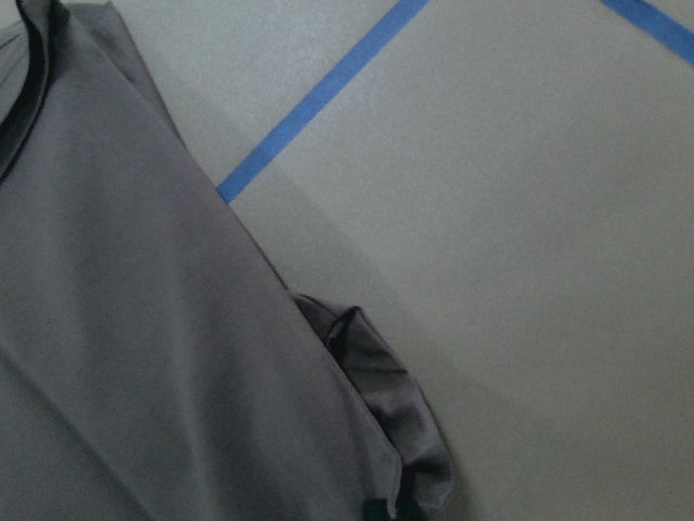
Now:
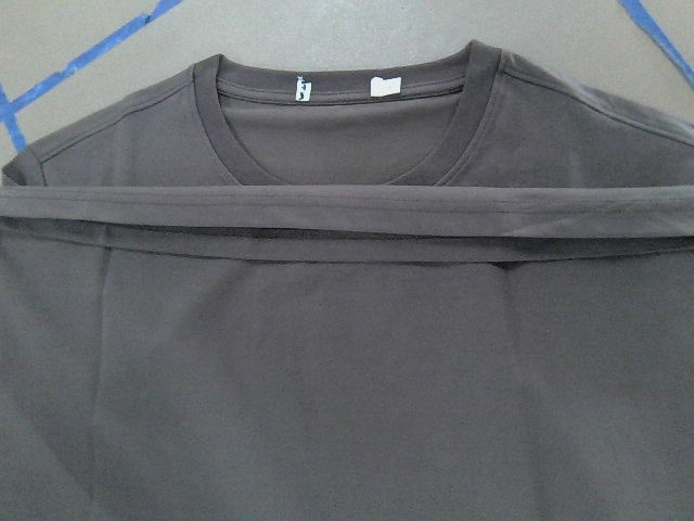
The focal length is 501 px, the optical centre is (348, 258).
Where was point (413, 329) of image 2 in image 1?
out of view
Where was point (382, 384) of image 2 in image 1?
out of view
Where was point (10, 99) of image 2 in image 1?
out of view
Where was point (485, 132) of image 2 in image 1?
out of view
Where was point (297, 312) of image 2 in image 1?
out of view
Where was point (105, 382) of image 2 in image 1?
out of view
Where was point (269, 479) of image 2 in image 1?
out of view
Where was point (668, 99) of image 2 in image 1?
out of view
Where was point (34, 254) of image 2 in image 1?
out of view
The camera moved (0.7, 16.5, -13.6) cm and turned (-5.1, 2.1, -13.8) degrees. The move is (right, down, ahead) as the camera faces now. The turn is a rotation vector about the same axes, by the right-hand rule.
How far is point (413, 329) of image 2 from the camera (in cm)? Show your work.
In image 1: out of view, so can't triangulate
Estimated depth ≈ 30.1 cm
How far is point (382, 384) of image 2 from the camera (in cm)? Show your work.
In image 1: out of view, so can't triangulate
Estimated depth ≈ 30.0 cm
